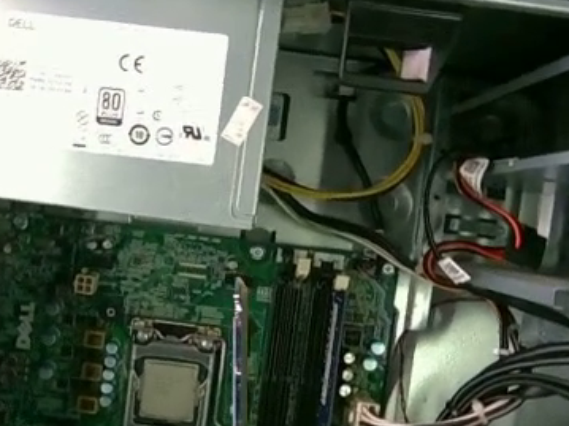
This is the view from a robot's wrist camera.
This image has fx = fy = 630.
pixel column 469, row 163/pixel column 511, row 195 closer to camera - pixel column 469, row 163
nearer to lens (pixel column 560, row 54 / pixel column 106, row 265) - pixel column 560, row 54
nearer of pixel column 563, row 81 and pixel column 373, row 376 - pixel column 563, row 81
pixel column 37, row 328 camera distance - 33 centimetres
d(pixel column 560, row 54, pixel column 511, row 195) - 11 centimetres
